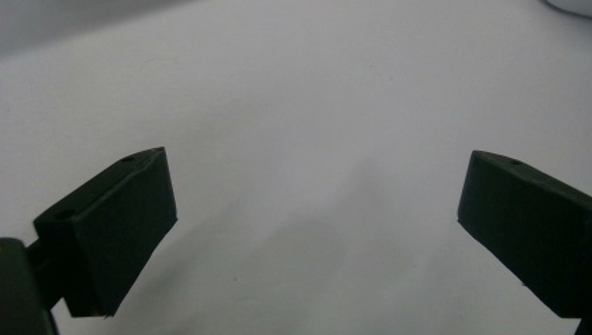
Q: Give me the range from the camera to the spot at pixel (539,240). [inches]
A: 2.7
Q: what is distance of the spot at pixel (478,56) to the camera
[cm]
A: 20.8
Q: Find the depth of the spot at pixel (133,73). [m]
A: 0.153
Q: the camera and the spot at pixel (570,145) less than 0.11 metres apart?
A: No
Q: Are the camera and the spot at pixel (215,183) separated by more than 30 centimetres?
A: No
